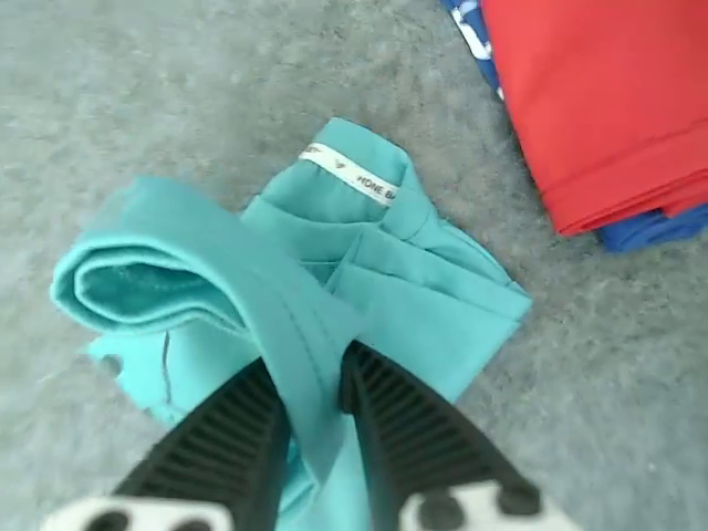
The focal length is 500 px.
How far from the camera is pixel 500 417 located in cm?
22.1

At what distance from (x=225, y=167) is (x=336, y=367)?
141mm

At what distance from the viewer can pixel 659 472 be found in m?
0.219

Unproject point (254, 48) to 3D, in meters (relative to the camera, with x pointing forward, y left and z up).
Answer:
(0.240, 0.042, 0.101)

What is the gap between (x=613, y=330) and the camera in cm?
21.9

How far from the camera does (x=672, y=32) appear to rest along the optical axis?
0.155 metres

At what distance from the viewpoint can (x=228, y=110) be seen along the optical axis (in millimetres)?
240

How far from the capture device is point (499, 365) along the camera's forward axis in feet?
0.731

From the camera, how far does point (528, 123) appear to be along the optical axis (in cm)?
19.4

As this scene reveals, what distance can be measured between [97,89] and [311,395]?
19.8 centimetres

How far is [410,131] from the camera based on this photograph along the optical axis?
0.769ft

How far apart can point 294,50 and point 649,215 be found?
0.172 metres

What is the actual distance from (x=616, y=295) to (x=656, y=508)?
0.095m

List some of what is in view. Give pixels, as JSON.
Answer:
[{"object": "teal cotton shirt", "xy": [426, 314]}]

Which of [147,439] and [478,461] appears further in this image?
[147,439]

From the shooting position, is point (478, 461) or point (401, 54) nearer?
point (478, 461)

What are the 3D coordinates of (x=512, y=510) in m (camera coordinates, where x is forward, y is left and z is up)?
(0.074, -0.025, -0.037)
